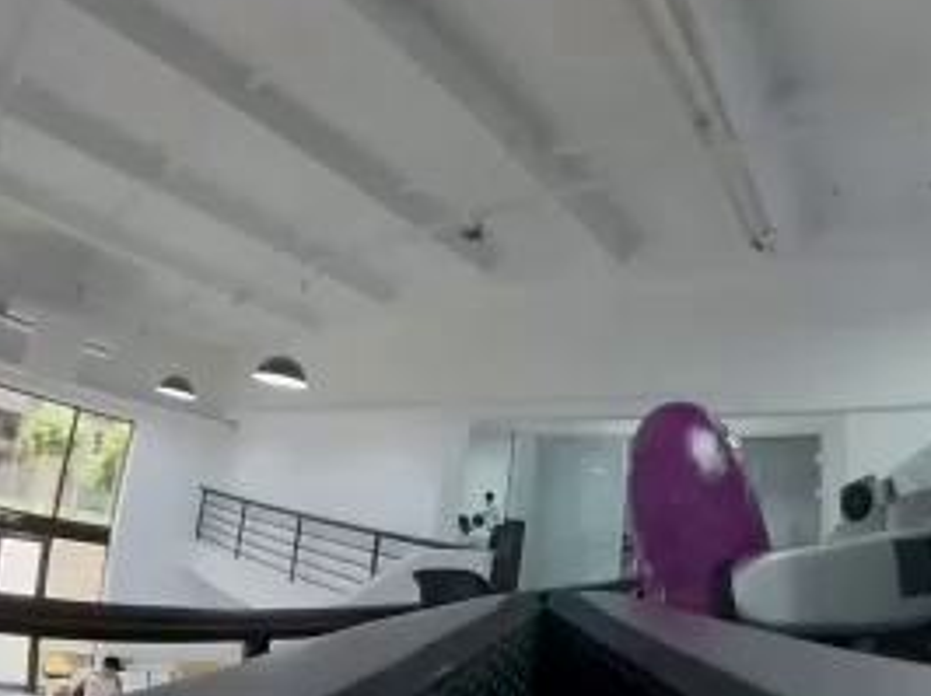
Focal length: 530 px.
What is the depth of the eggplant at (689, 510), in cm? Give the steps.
Real size ≈ 4.8 cm
Opposite edges: (628, 510), (761, 510)
Size in the image = 761 − 628 = 133 px
Depth = focal length × real size / size in the image = 530 × 4.8 / 133 = 19.1 cm
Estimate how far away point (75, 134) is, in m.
3.184
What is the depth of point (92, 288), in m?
5.175
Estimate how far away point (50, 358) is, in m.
5.040
